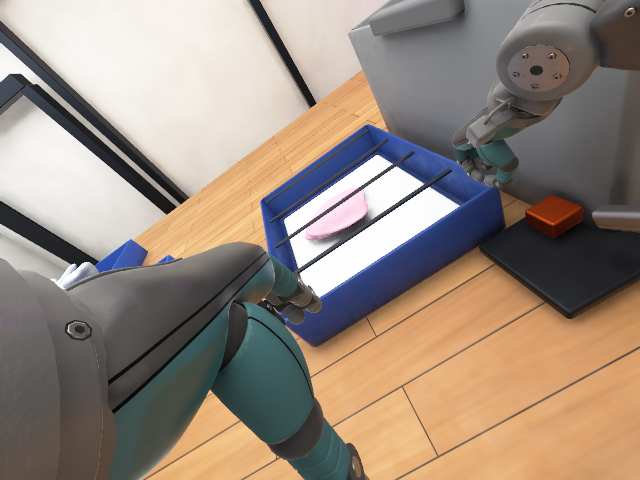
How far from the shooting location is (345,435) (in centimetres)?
44.6

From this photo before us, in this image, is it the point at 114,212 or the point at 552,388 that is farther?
the point at 114,212

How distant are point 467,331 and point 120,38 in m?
2.481

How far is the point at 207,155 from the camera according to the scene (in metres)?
2.242

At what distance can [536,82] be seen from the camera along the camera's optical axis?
0.745ft

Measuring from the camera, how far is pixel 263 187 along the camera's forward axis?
143.3cm

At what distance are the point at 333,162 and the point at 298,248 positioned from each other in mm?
388

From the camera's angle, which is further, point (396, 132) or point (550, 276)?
point (396, 132)

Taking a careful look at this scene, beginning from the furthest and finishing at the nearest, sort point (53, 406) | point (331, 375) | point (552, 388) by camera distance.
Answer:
point (331, 375) → point (552, 388) → point (53, 406)

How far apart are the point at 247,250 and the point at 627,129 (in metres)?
0.457

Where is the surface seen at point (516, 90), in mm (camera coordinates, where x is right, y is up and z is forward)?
(178, 136, 246)

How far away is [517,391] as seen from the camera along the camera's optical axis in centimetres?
37.1

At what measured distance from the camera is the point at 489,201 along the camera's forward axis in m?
0.486

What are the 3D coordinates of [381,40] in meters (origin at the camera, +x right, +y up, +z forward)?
(0.152, 0.493, 0.668)

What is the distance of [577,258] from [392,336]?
1.046ft

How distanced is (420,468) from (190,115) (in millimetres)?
2395

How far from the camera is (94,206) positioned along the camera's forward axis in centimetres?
223.0

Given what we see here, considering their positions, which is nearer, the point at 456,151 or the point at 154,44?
the point at 456,151

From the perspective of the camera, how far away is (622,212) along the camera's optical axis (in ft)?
1.097

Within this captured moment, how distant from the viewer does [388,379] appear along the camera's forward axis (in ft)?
1.537

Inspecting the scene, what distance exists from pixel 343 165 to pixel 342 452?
978 millimetres

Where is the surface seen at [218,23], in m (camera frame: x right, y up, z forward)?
(-0.686, 1.464, 1.829)

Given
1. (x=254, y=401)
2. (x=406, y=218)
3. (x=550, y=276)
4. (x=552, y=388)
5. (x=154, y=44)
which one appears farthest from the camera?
(x=154, y=44)
